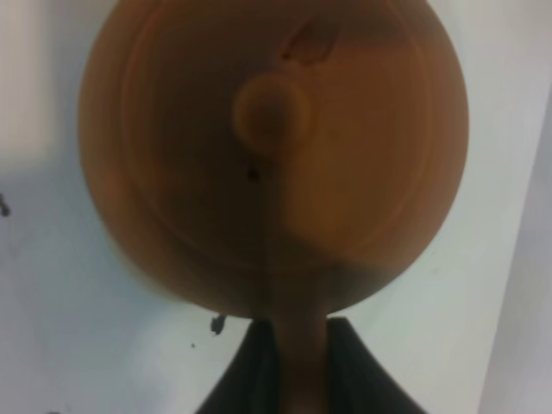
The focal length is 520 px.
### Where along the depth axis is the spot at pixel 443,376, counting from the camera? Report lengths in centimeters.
Roughly 41 centimeters

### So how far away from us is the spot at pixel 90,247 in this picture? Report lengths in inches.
Roughly 7 inches

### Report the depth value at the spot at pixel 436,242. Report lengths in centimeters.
Roughly 33 centimeters

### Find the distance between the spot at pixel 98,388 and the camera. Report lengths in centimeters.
Roughly 20 centimeters

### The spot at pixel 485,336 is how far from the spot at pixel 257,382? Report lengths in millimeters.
Roughly 394 millimeters

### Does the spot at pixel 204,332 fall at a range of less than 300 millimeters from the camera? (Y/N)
Y

